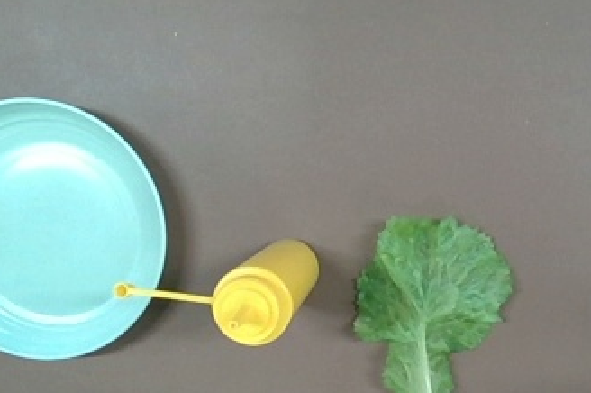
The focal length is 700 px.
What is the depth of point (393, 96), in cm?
52.5
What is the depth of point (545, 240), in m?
0.540
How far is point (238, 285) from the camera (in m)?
0.396
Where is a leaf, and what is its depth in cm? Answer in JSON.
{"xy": [436, 285], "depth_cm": 52.9}
